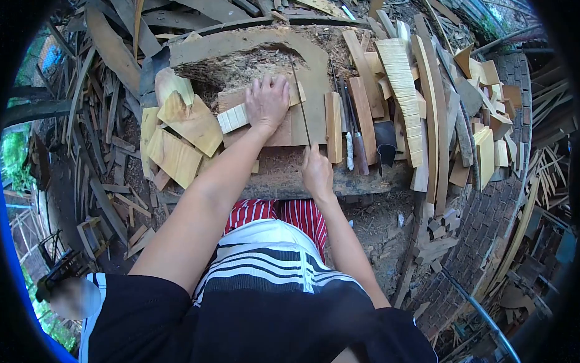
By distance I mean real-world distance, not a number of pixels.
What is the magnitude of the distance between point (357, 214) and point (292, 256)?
1.25 m

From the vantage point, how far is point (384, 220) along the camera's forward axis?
1393mm

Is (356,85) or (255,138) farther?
(356,85)

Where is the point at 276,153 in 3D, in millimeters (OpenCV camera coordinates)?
(-45, -91, 620)

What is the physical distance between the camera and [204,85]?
1.765 feet

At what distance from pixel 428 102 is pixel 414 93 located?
8.4 cm

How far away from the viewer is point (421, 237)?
135.4 centimetres

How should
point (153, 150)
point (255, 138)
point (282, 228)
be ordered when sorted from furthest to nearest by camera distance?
1. point (153, 150)
2. point (282, 228)
3. point (255, 138)

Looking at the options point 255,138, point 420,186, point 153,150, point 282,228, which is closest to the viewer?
point 255,138

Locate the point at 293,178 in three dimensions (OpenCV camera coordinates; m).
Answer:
(0.011, -0.010, 0.641)

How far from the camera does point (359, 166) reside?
57.6cm

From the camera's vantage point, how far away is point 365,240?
4.696 feet

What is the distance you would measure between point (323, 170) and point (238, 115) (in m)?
0.23

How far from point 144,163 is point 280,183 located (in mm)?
521

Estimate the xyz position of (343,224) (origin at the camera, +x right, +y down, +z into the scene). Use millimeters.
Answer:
(112, 90, 388)

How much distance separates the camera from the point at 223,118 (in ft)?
1.35

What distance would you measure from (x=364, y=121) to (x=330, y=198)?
0.31 meters

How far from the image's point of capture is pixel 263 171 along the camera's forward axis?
62.9cm

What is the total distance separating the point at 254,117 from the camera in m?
0.40

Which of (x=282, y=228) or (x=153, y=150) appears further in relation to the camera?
(x=153, y=150)

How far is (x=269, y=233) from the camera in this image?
15.04 inches

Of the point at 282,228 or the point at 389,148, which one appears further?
the point at 389,148

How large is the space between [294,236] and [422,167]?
0.50 meters
